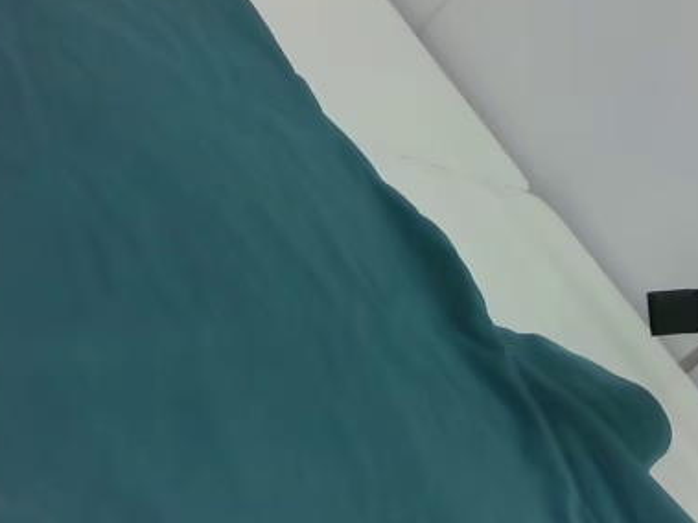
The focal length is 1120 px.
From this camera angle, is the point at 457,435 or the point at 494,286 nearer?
the point at 457,435

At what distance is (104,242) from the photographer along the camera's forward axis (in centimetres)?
41.4

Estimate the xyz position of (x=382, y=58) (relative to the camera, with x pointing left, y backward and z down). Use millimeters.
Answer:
(-26, -867, -156)

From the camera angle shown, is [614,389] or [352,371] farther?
[614,389]

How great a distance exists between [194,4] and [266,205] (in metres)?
0.17

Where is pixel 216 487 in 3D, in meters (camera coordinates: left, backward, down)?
(0.042, -0.358, 0.072)

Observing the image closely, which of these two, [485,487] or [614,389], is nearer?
[485,487]

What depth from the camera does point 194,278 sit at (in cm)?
43.9

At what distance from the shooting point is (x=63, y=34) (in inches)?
20.10

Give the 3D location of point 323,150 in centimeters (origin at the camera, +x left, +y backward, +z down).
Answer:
(1.4, -63.0, -6.2)

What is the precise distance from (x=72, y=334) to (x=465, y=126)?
585 millimetres

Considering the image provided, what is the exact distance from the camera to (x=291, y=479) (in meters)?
0.39

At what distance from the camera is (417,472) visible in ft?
1.48

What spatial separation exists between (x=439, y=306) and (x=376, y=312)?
59 mm

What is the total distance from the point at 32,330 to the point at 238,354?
0.09 metres

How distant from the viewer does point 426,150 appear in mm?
784

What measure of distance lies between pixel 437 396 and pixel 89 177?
18.4 centimetres

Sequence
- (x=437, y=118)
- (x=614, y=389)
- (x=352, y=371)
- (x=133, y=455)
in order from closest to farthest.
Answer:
1. (x=133, y=455)
2. (x=352, y=371)
3. (x=614, y=389)
4. (x=437, y=118)

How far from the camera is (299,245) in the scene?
52.5cm

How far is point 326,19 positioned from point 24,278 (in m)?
0.51

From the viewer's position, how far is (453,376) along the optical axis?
53.8 centimetres

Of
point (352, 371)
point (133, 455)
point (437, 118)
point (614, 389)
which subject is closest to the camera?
point (133, 455)

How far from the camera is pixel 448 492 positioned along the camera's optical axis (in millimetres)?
457
